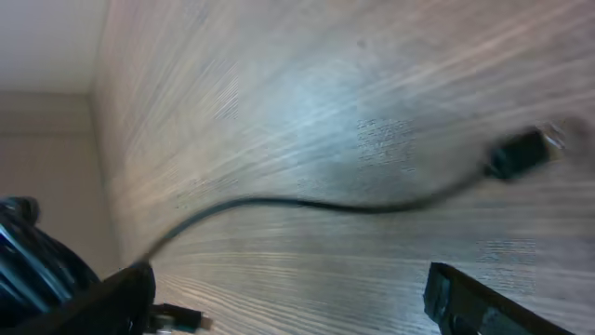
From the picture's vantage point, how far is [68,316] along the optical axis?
60 mm

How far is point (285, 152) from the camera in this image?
0.229 m

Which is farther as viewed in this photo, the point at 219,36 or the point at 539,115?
the point at 219,36

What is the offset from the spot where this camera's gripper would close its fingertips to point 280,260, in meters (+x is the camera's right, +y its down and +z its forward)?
(-0.012, 0.043, 0.157)

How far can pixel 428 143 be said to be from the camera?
14.7cm

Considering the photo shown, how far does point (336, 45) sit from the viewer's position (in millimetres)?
182

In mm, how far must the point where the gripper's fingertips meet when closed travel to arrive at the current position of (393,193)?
91

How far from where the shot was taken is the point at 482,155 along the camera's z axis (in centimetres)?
13.0

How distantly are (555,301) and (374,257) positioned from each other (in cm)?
8.3

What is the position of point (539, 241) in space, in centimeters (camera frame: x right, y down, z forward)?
(9.8, 3.0, 11.9)

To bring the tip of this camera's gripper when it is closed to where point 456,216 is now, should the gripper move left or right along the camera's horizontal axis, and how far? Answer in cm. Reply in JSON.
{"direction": "right", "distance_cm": 7.7}

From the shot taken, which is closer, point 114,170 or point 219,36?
point 219,36

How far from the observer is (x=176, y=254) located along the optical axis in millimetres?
452

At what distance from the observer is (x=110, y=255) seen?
0.829 meters

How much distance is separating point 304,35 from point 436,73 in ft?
0.313

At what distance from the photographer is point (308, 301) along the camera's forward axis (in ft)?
0.758

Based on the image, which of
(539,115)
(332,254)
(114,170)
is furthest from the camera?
(114,170)

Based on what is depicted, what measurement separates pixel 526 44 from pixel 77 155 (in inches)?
39.15

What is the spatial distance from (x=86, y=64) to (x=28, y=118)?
22.7 cm

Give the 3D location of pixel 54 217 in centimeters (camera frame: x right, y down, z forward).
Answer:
(-62.0, 13.0, 77.1)

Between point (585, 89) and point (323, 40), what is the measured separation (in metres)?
0.130

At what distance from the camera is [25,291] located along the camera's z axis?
136 millimetres

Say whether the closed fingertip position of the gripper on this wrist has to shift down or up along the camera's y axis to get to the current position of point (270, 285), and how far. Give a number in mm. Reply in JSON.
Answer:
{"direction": "down", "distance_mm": 71}

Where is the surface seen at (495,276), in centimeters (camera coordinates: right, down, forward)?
(8.9, 4.9, 13.2)

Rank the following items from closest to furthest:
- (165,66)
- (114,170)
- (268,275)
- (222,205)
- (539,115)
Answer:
(539,115) < (268,275) < (222,205) < (165,66) < (114,170)

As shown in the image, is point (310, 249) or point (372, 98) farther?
point (310, 249)

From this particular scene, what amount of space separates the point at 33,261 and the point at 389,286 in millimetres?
181
